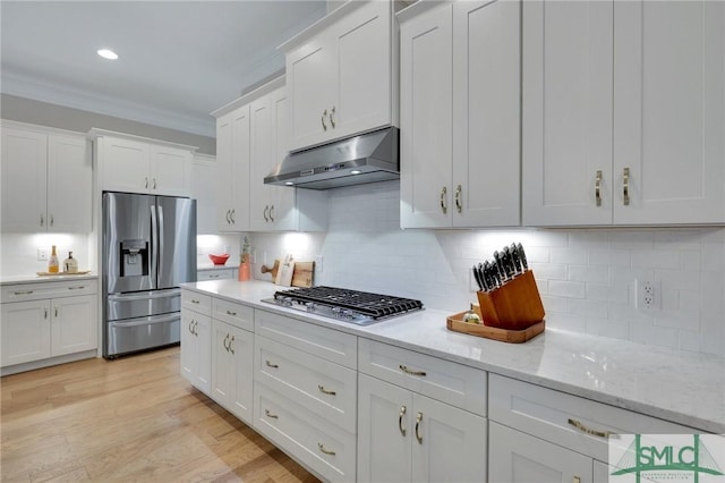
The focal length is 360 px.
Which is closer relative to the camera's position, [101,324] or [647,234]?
[647,234]

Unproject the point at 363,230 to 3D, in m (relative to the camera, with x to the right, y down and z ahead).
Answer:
(0.00, -0.08, 2.55)

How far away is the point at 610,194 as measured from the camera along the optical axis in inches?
51.4

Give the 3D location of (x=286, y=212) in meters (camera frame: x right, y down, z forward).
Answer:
(-0.59, -0.22, 2.75)

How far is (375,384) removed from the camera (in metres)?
1.63

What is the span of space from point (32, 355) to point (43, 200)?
163cm

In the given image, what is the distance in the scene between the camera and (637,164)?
49.1 inches

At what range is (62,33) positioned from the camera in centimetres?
310

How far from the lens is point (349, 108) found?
83.4 inches

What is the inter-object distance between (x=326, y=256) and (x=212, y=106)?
10.9ft

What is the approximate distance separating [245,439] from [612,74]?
2852 millimetres

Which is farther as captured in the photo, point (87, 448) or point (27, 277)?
point (27, 277)

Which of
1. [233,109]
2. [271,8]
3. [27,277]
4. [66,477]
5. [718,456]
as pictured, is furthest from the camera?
[27,277]

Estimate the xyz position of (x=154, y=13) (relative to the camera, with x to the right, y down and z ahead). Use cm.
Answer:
(-163, -179, 281)

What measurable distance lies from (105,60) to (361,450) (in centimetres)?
420

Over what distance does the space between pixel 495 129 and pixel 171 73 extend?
3.71 metres

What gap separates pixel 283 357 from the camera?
2127 mm

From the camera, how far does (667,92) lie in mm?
1192

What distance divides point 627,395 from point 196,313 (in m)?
2.91

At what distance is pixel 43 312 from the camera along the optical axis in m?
3.75

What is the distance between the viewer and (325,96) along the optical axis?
225cm

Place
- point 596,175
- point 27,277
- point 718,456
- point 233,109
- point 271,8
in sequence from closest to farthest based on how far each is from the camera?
point 718,456, point 596,175, point 271,8, point 233,109, point 27,277

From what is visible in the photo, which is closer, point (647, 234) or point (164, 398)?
point (647, 234)
